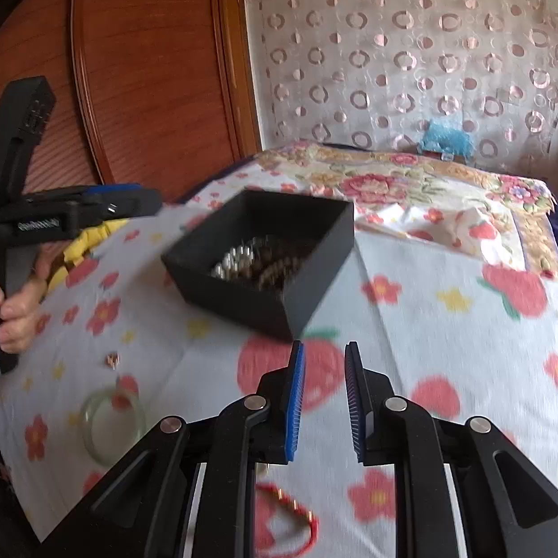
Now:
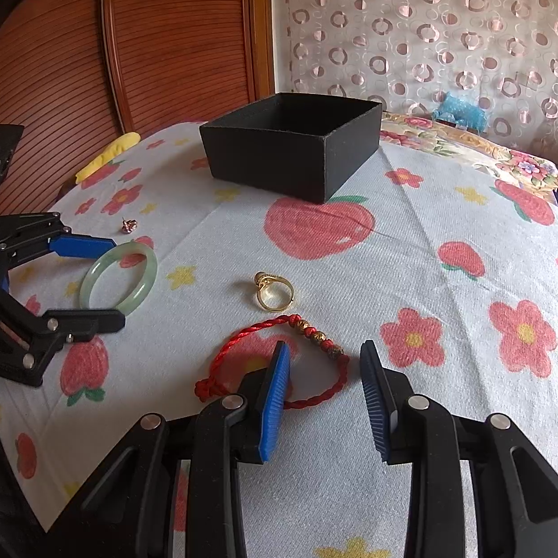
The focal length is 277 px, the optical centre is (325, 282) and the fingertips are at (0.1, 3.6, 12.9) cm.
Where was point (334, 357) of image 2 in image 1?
[306, 519]
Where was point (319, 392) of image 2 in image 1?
[293, 549]
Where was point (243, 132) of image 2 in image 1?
[206, 278]
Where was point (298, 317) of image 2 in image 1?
[274, 484]
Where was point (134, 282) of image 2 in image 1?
[129, 430]
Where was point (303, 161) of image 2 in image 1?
[266, 313]
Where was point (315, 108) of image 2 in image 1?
[283, 211]
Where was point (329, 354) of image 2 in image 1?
[301, 517]
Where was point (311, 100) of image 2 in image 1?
[278, 197]
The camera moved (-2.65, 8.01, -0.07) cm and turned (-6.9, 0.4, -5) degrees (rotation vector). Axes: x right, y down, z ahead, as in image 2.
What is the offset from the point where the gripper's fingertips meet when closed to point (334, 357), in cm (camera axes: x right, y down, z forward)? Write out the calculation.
Match in image 1: (306, 519)
Lens distortion: too large to triangulate
Estimated depth ≈ 12.8 cm
Right of the camera = (x - centre x) · depth / focal length = (334 - 325) · 12.8 / 277 = 0.4 cm
Down from the camera = (y - centre y) · depth / focal length = (357 - 282) · 12.8 / 277 = 3.5 cm
Offset = (right, down, depth) - fingertips = (0.4, 3.5, 12.8) - (0.1, 3.6, 12.9) = (0.3, -0.1, -0.1) cm
Between the fingers? yes
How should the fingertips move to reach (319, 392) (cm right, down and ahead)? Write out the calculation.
Match in image 1: (293, 549)
Lens distortion: too large to triangulate
Estimated depth ≈ 11.8 cm
Right of the camera ≈ -0.2 cm
Down from the camera ≈ 5.0 cm
Offset = (right, down, depth) - fingertips = (-0.2, 5.0, 11.8) - (0.1, 3.6, 12.9) = (-0.3, 1.4, -1.1) cm
Between the fingers? maybe
